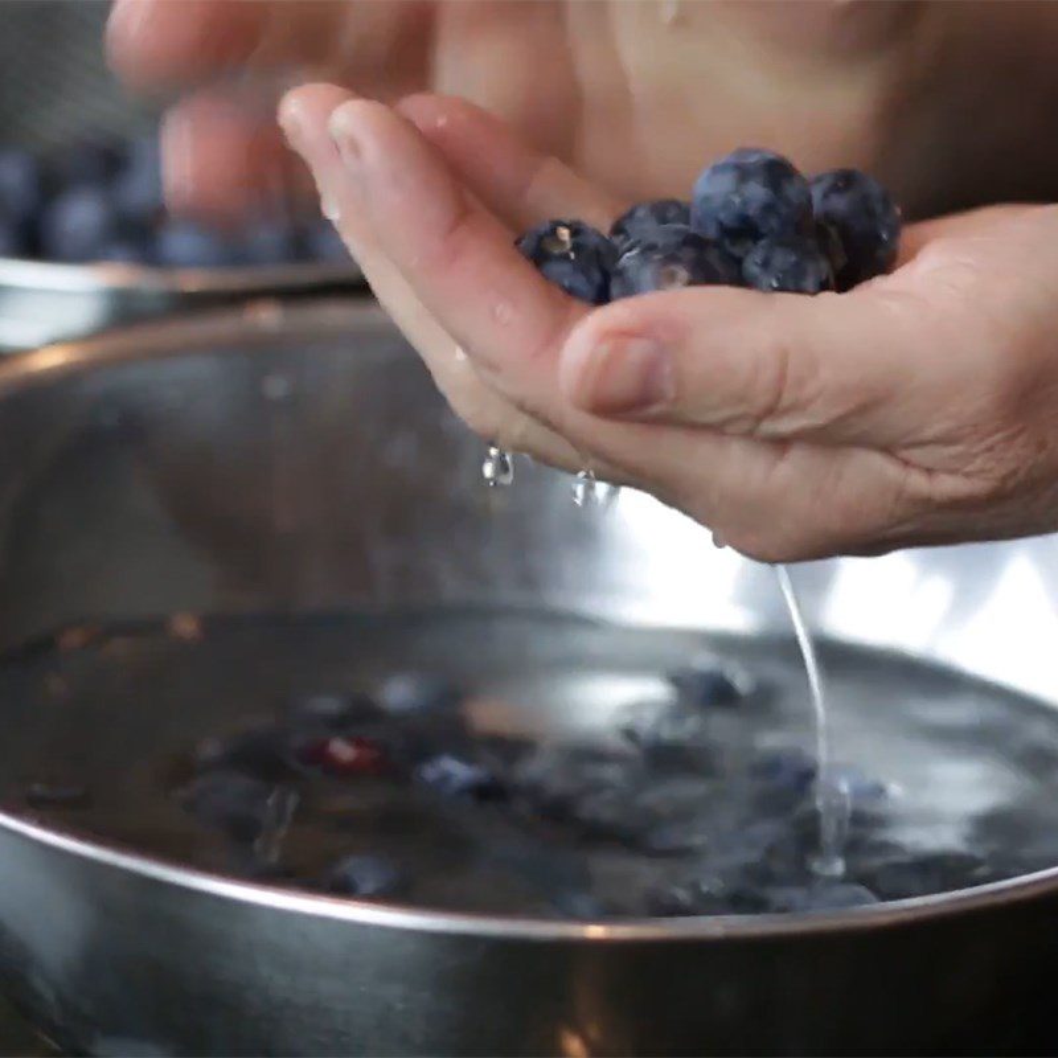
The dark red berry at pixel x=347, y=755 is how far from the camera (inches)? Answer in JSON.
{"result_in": 19.1}
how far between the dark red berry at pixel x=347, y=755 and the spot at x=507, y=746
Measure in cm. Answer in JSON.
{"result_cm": 2.8}
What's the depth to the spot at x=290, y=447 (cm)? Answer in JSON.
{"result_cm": 55.4}
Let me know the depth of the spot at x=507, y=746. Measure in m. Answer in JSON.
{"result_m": 0.498}
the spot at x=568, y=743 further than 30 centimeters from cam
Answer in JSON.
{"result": true}
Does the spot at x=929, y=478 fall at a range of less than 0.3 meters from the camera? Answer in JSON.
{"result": false}
